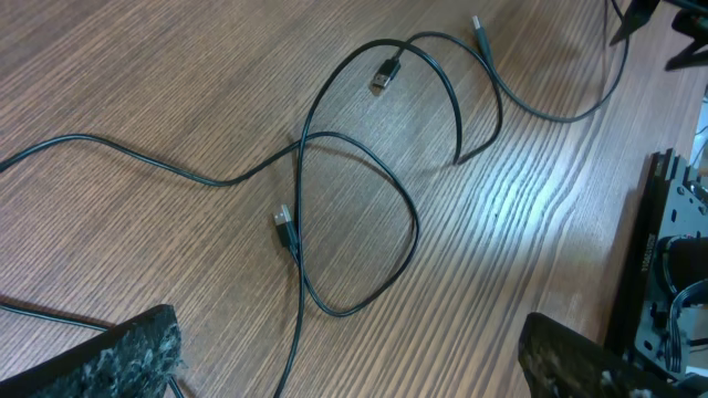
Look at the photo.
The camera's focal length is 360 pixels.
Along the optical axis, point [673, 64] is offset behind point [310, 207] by 12.0 cm.
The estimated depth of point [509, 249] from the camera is 32.3 cm.
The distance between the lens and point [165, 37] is 25.7 cm.
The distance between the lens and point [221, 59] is 26.8 cm.
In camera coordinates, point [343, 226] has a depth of 27.4 cm.
